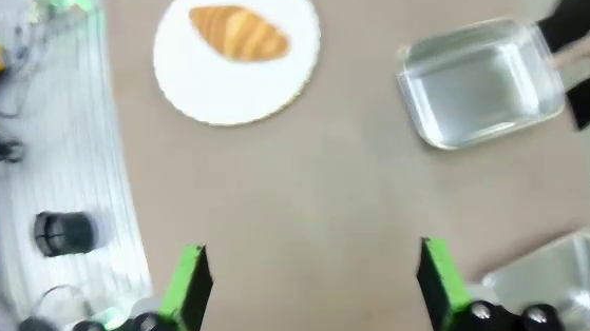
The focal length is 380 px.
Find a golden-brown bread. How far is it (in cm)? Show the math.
Pixel: (238, 33)
Endpoints: (239, 6), (239, 60)
Size in pixels = 60 - 6 = 54 px
Real size ≈ 6.8 cm
Distance = focal length × real size / size in pixels = 380 × 6.8 / 54 = 47.9 cm
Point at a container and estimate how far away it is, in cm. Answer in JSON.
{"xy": [479, 82], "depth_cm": 43.0}
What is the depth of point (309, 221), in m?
0.44
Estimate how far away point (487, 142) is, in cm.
42.0
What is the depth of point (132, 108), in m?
0.50
